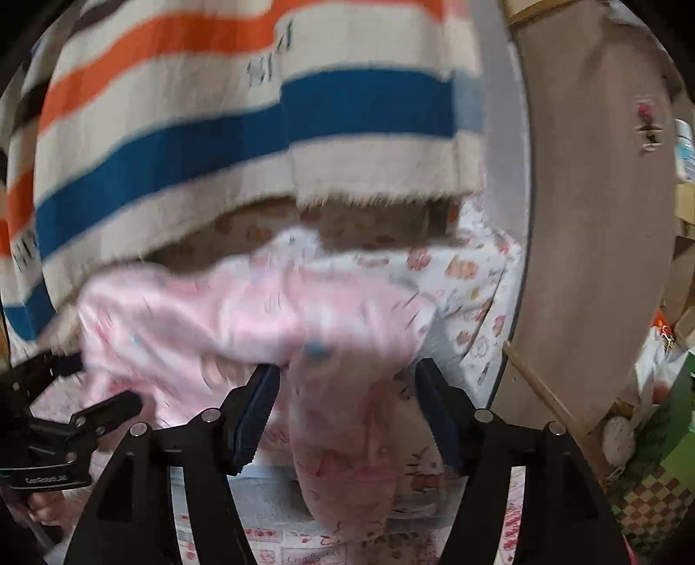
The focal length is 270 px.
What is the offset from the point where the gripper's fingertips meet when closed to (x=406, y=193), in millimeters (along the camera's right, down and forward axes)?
(46, -116, 72)

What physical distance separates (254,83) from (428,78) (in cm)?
18.8

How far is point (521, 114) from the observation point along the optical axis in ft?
0.754

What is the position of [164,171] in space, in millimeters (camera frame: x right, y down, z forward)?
(-163, -108, 178)

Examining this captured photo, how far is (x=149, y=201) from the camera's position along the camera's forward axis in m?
0.177

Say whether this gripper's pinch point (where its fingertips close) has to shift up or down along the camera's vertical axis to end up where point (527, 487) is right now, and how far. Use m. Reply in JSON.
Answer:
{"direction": "down", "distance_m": 0.022}

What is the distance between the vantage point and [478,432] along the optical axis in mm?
66

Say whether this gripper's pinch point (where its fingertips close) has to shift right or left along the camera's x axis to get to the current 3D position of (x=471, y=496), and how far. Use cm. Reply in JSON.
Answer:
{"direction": "right", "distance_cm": 2.7}

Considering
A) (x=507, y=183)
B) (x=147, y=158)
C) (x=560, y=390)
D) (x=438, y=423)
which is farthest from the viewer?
(x=507, y=183)

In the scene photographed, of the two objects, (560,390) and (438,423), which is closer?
(438,423)

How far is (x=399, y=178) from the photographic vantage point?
196 mm

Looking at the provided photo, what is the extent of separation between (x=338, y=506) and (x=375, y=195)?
20.9cm

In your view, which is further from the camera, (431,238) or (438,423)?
(431,238)

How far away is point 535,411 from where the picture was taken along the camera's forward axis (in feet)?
0.933

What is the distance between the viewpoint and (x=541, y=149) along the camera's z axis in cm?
22.3

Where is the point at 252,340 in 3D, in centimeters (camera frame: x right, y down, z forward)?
(-4.8, 2.4, 12.7)

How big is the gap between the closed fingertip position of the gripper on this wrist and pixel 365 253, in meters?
0.184

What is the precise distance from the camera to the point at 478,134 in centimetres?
18.1

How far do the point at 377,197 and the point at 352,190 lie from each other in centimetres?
2.0

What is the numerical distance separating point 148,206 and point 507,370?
521mm

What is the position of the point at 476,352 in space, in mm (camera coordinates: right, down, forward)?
(178, 83, 332)

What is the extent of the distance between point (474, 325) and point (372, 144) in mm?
273

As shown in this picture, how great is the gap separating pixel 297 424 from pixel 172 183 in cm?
22.2

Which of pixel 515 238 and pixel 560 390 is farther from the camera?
pixel 515 238

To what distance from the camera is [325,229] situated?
36.7 cm

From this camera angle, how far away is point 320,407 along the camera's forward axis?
0.123 m

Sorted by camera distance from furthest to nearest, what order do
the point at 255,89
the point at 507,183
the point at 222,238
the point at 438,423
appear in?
1. the point at 222,238
2. the point at 507,183
3. the point at 255,89
4. the point at 438,423
